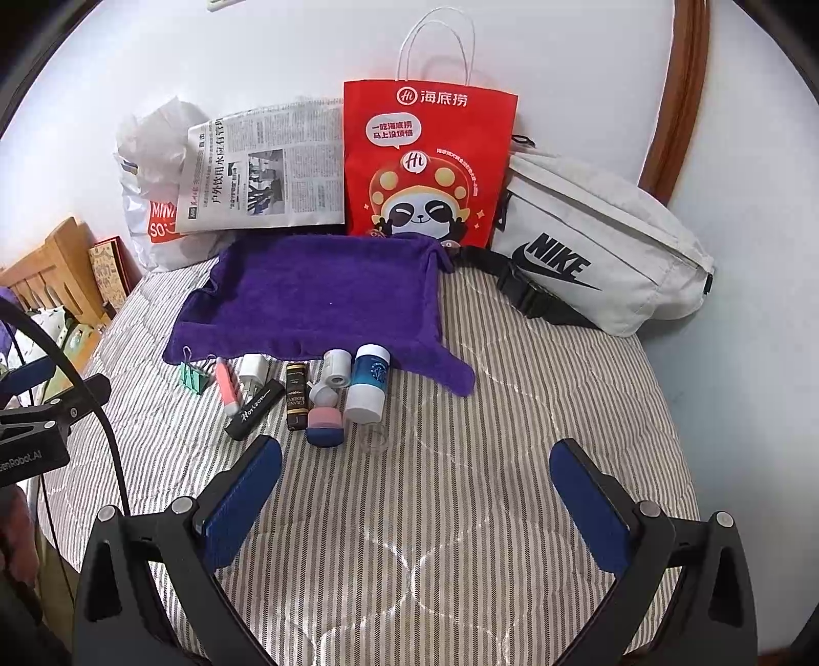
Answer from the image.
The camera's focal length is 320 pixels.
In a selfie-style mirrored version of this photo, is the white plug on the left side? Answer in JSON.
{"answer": "no"}
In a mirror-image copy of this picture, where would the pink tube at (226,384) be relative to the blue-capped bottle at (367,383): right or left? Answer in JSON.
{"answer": "right"}
